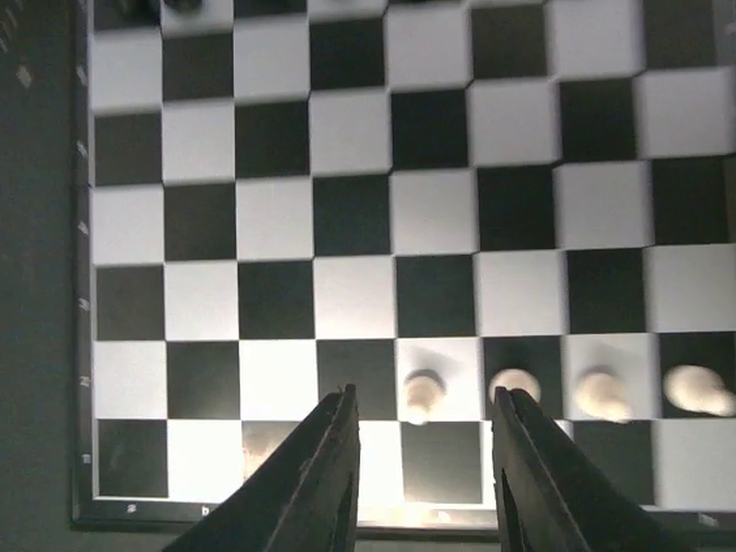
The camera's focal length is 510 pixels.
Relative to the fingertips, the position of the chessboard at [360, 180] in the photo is higher.
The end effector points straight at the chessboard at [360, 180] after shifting 2.5 cm to the left and 0.6 cm up.
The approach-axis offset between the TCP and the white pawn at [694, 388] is 6.5 cm.
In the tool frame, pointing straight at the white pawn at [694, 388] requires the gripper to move down.
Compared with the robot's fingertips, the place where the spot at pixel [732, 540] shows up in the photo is lower.
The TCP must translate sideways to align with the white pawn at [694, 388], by 9.3 cm to the right.
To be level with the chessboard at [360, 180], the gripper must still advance 11.6 cm.
